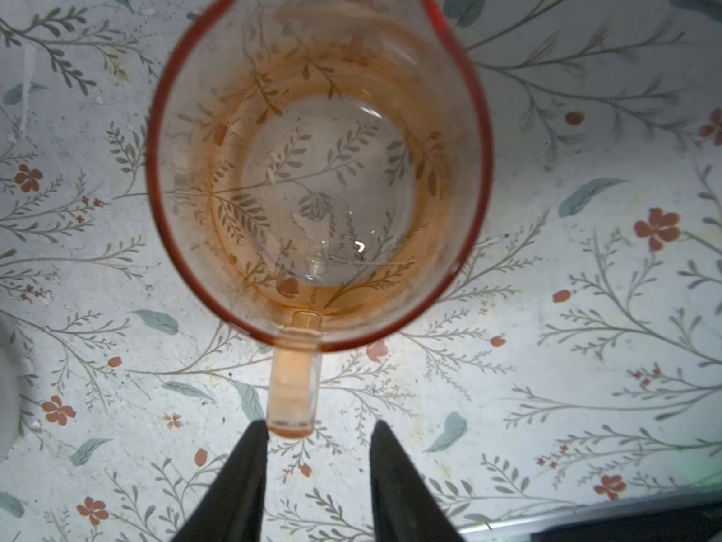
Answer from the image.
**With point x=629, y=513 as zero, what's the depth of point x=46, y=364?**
approx. -3.8 centimetres

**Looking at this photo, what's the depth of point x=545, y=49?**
approx. 14.6 centimetres

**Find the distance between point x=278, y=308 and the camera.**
approx. 15.5 centimetres

